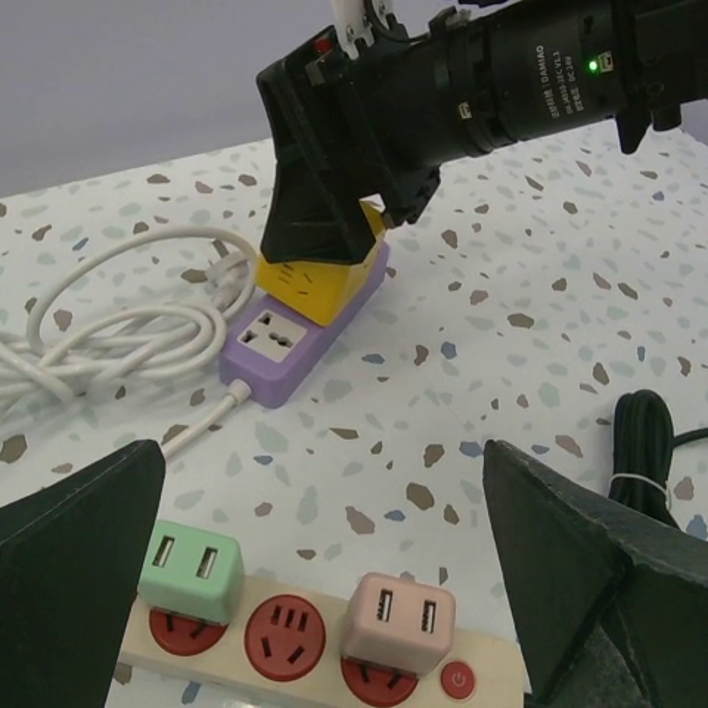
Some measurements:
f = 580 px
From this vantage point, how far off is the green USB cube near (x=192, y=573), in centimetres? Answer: About 22.3 centimetres from the camera.
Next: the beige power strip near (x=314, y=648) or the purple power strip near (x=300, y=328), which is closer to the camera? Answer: Closer: the beige power strip
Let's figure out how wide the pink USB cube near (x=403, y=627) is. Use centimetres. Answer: Maybe 4.3 centimetres.
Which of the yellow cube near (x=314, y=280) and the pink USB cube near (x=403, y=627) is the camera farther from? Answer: I'd go with the yellow cube.
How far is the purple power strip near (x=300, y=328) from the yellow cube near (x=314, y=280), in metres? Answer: The distance is about 0.038 metres.
